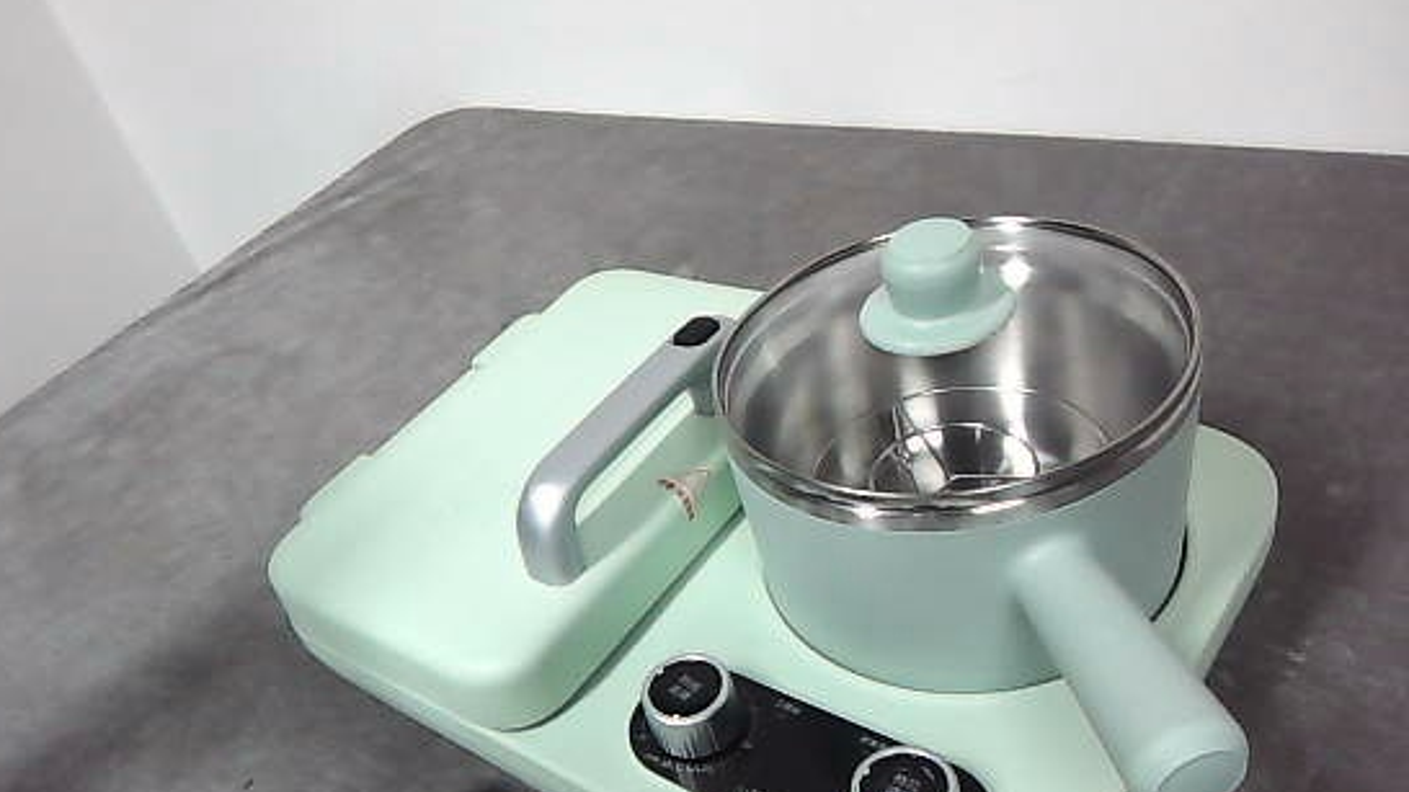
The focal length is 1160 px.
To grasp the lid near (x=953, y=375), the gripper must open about 3.9 inches.
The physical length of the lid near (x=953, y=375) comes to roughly 6.2 inches.
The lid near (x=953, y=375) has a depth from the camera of 16.2 inches.
